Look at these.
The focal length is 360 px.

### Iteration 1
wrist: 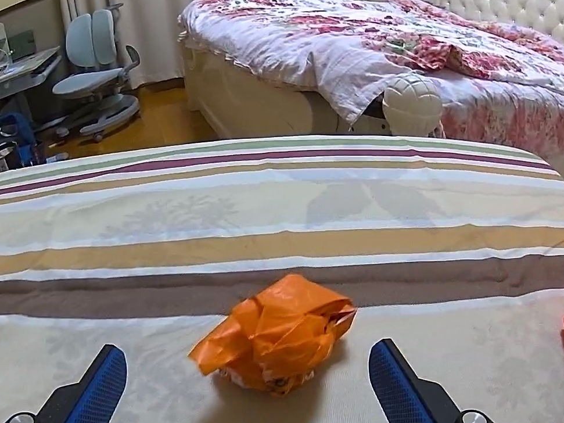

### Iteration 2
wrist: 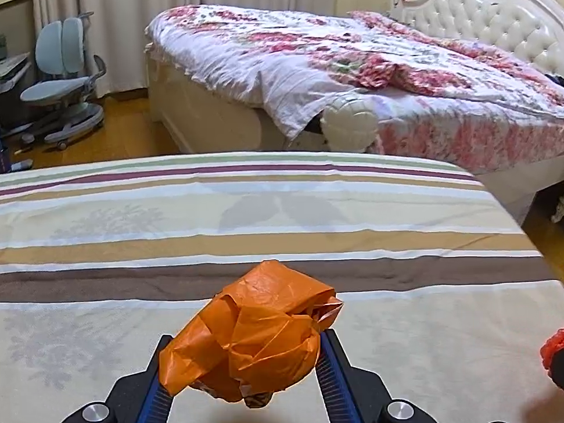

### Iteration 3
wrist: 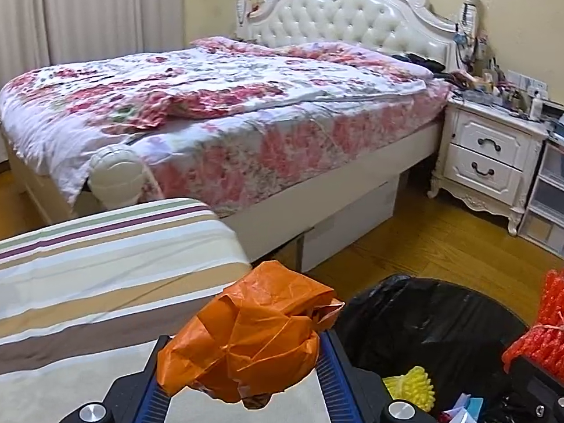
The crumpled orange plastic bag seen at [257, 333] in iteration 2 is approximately 1.3 inches in width.
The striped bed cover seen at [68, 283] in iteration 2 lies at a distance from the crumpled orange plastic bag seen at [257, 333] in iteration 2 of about 6.9 inches.
